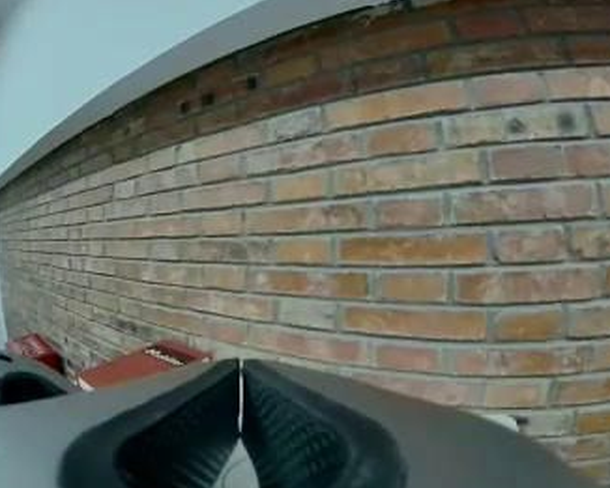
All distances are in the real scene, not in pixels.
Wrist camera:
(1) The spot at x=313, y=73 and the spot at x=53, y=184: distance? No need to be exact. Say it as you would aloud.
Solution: one hundred fifteen centimetres
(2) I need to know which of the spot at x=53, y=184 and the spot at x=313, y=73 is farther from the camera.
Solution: the spot at x=53, y=184
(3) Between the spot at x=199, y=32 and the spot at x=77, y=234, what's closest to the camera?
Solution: the spot at x=199, y=32
